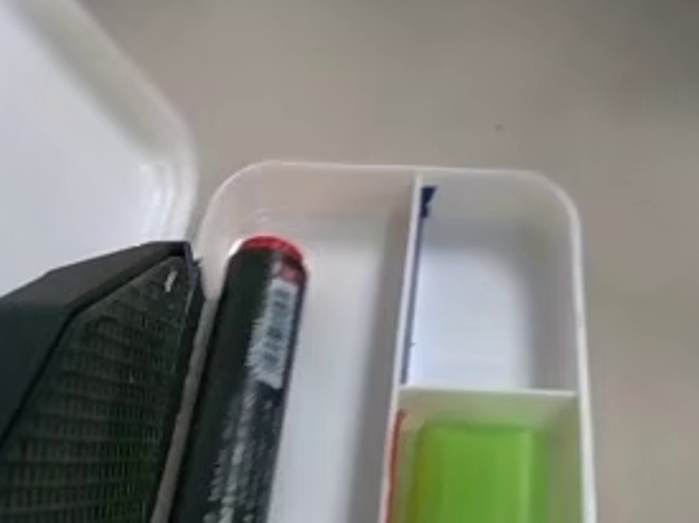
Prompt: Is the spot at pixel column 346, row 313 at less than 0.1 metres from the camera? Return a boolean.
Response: false

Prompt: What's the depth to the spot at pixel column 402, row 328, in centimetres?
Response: Around 22.8 centimetres.

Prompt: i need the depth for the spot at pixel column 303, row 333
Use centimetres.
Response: Roughly 24.7 centimetres.

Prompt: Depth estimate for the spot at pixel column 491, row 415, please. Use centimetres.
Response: About 20.2 centimetres from the camera.

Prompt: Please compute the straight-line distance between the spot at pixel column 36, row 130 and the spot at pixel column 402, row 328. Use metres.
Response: My estimate is 0.088 metres.

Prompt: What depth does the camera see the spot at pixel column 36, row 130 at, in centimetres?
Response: Around 21.2 centimetres.

